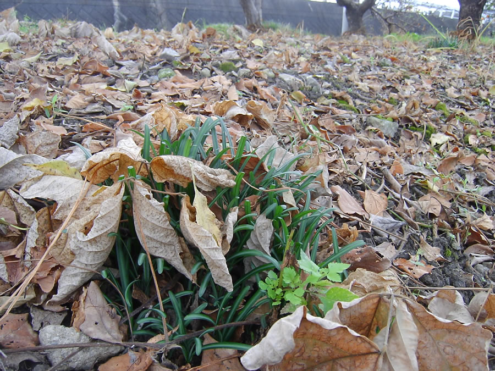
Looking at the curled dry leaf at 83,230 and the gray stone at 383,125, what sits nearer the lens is the curled dry leaf.
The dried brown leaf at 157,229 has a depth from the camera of 18.8 inches.
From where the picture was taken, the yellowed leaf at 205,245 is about 17.9 inches away.
